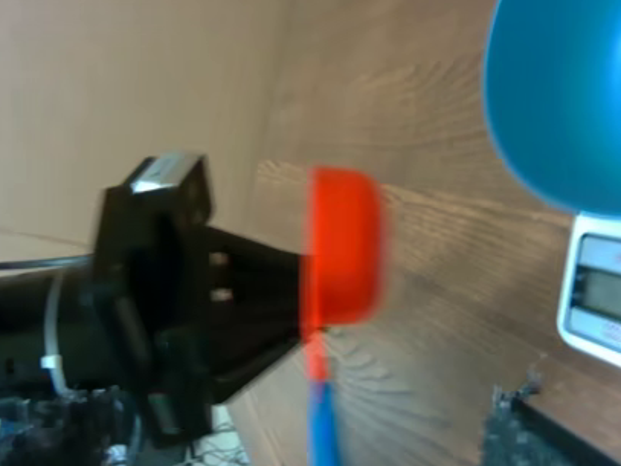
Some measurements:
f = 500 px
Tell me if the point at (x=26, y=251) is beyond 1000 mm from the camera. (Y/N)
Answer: N
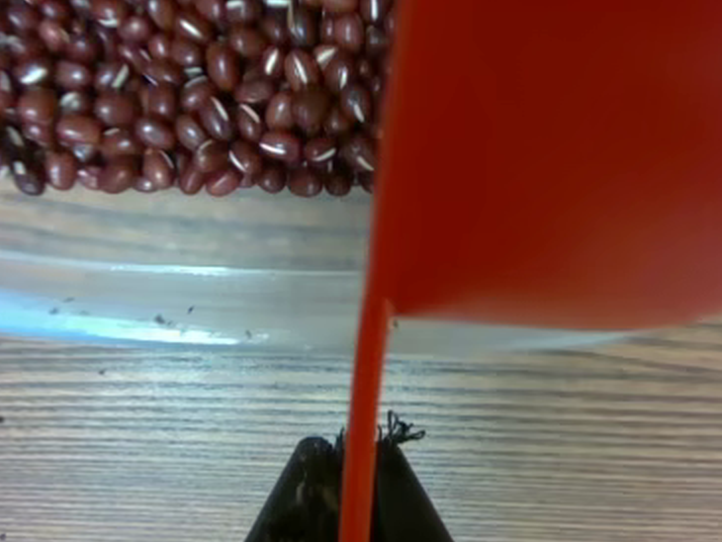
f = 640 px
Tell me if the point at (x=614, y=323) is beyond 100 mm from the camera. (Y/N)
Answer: Y
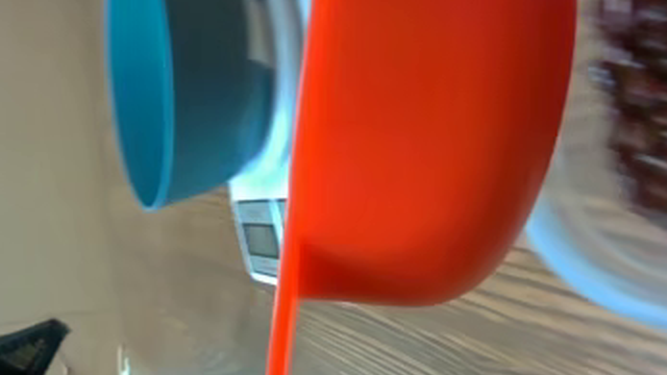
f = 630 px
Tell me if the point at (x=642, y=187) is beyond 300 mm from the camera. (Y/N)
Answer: N
